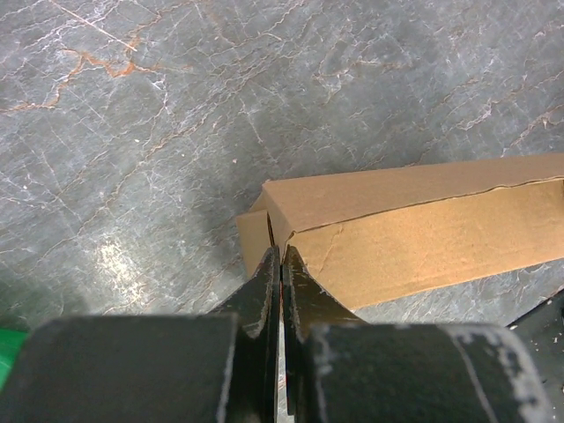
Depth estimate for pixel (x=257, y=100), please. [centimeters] ~23.9 cm
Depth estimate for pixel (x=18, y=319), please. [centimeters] ~20.2 cm
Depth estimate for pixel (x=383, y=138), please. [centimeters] ~26.6 cm
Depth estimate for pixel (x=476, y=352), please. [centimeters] ~3.2 cm
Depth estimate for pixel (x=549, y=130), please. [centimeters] ~31.3 cm
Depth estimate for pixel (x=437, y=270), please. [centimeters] ~16.6 cm
